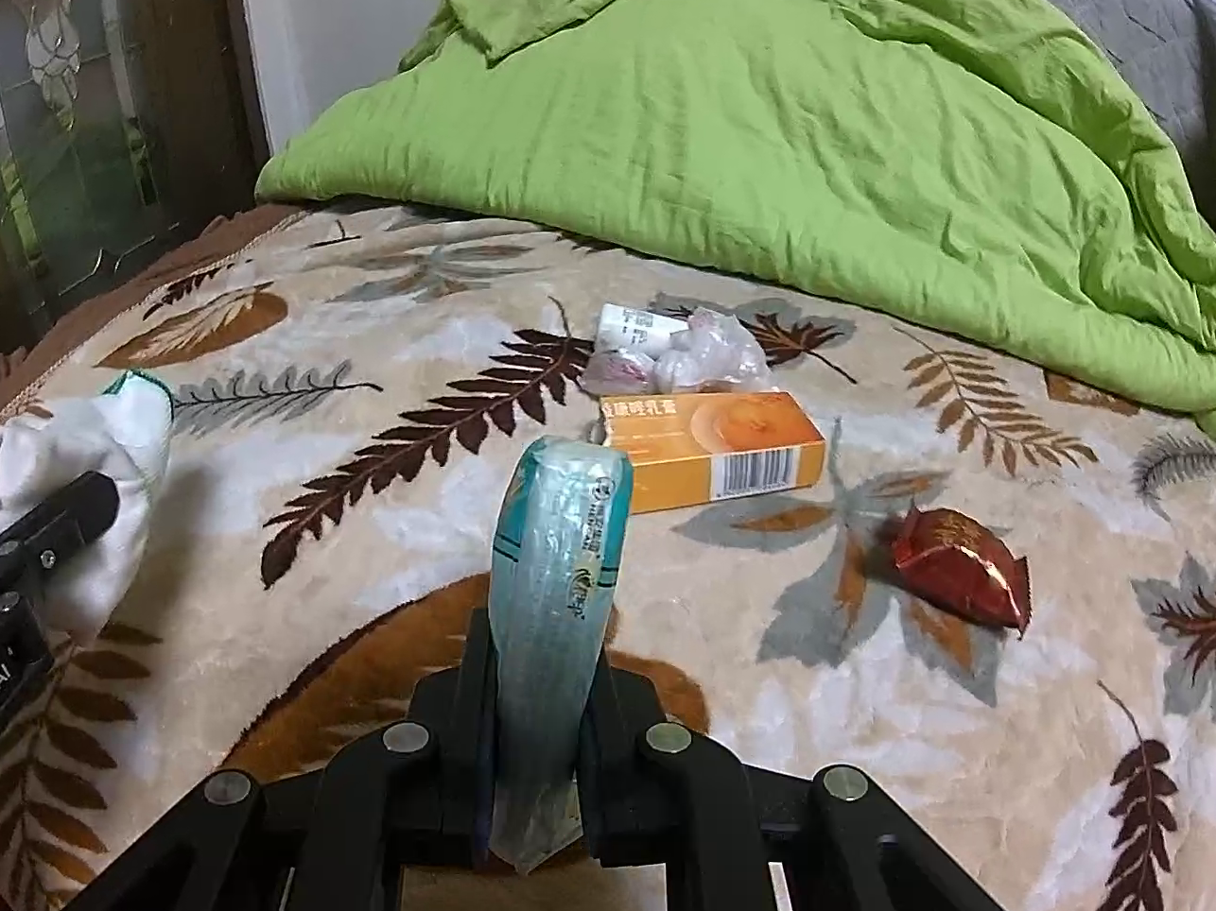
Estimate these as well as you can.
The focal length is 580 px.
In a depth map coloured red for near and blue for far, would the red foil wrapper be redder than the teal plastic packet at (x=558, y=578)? No
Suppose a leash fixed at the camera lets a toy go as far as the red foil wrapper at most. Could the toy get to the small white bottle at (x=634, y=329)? No
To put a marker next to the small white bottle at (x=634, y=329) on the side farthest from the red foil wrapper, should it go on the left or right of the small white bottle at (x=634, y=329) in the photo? Left
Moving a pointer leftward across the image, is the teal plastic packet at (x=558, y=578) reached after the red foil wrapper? Yes
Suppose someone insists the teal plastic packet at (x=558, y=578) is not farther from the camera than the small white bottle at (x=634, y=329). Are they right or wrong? Right
